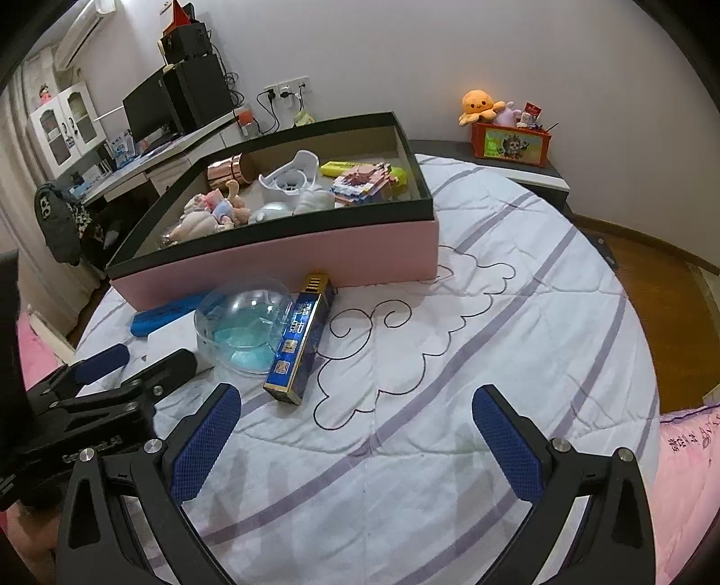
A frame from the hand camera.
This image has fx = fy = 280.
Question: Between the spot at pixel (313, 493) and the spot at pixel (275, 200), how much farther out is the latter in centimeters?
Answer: 9.1 centimeters

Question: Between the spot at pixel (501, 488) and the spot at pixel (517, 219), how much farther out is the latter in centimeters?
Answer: 10.5 centimeters

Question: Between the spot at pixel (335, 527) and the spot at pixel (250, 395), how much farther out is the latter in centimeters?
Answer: 5.0 centimeters

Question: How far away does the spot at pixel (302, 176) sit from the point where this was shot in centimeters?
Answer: 21.3 centimeters

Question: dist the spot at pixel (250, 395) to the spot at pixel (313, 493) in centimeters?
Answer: 6.7 centimeters

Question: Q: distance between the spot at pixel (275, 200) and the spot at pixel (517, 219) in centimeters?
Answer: 20.0 centimeters

